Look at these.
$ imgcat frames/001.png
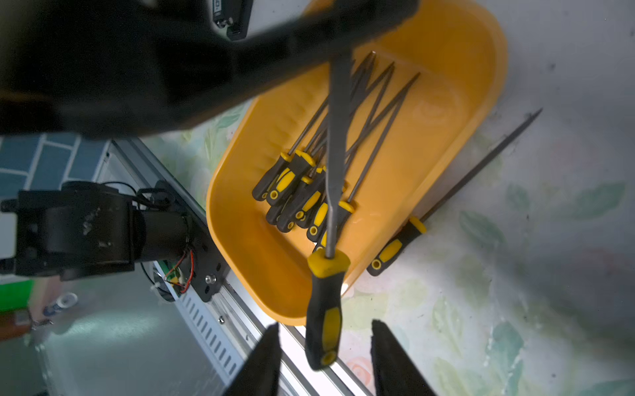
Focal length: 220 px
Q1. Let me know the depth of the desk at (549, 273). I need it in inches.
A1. 6.2 inches

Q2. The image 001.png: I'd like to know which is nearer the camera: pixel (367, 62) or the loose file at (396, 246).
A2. The loose file at (396, 246)

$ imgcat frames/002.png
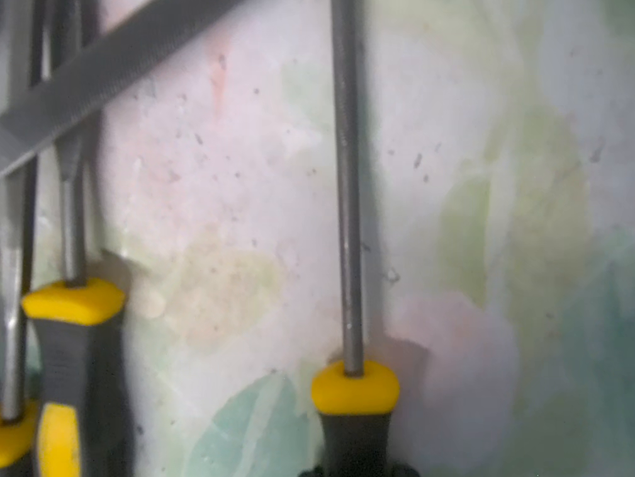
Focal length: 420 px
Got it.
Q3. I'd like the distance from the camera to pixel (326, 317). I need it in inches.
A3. 3.5 inches

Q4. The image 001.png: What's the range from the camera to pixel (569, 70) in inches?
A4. 6.4 inches

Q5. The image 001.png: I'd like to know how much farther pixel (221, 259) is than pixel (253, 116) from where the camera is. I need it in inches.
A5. 2.9 inches

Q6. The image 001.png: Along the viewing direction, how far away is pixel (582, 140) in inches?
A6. 6.2 inches

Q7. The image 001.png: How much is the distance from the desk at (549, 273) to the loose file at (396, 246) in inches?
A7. 4.1 inches

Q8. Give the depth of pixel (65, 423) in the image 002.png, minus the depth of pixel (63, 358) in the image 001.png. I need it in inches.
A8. -14.6 inches

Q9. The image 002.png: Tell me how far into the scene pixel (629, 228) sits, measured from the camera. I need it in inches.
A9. 2.9 inches

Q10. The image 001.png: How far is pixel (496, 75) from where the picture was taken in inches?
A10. 4.9 inches

